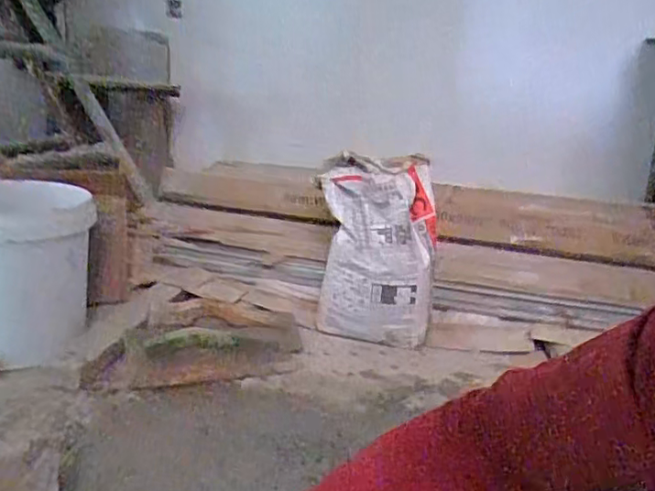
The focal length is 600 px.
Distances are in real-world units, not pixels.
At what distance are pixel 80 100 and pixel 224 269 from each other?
2.558 ft

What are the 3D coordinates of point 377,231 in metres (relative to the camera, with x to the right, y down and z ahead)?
(0.107, -0.030, 1.275)

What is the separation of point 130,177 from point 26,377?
878 mm

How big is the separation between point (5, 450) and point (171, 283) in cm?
57.5

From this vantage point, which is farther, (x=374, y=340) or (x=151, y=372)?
(x=374, y=340)

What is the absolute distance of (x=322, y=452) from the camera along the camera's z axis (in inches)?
33.72

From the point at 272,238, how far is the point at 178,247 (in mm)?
244

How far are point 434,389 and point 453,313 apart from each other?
12.35 inches

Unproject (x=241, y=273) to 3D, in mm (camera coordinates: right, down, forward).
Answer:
(-215, 70, 1543)

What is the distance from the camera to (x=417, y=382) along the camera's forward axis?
47.05 inches

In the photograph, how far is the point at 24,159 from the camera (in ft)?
5.73

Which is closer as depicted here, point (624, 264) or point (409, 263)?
point (409, 263)

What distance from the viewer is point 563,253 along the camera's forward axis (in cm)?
154.7

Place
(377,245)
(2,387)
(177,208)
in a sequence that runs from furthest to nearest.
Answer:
(177,208) > (377,245) > (2,387)

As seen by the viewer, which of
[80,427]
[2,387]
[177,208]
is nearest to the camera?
[80,427]

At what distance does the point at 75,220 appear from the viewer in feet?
4.02

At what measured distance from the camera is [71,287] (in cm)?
128.0

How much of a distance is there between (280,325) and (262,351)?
0.12 metres

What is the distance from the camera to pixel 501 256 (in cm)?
153.6

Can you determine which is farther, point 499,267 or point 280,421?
point 499,267

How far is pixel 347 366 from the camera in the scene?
123.0cm

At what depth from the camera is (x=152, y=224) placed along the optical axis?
1655mm

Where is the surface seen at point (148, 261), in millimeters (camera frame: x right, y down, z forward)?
(-437, 40, 1528)
